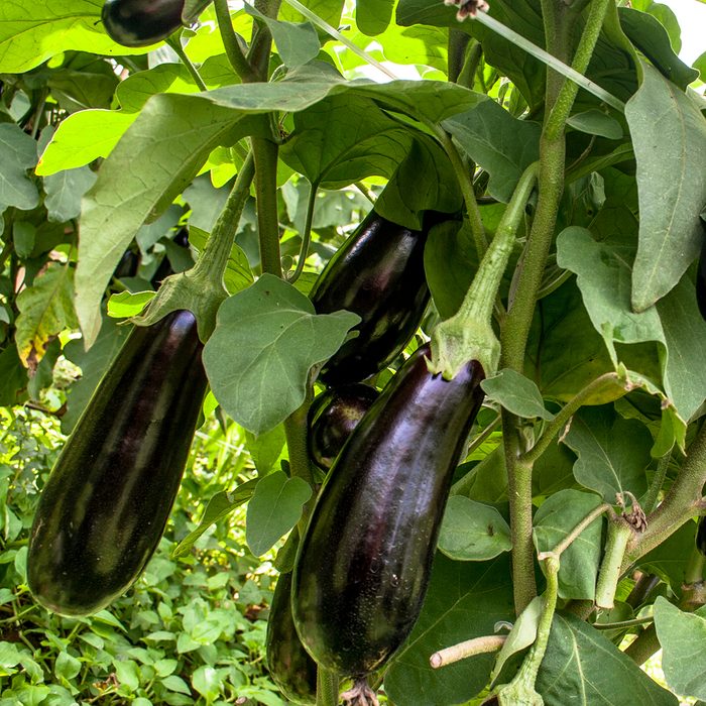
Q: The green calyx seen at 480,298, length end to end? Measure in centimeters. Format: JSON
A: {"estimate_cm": 12.9}
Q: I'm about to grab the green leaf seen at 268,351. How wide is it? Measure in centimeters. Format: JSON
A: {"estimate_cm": 7.8}
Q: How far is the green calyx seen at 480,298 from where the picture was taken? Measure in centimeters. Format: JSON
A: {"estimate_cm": 74.7}
